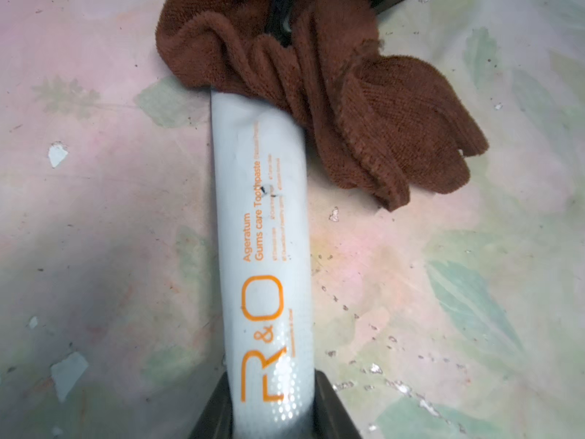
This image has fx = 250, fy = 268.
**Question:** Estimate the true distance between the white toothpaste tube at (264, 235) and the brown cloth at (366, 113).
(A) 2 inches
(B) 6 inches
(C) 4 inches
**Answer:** (A)

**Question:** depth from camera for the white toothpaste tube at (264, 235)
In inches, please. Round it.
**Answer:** 4 inches

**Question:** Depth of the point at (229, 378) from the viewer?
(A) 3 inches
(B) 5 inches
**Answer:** (A)

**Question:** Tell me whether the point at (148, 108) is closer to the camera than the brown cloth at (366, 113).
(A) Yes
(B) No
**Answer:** (B)

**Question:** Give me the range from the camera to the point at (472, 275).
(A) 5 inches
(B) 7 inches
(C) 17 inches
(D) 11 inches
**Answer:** (A)

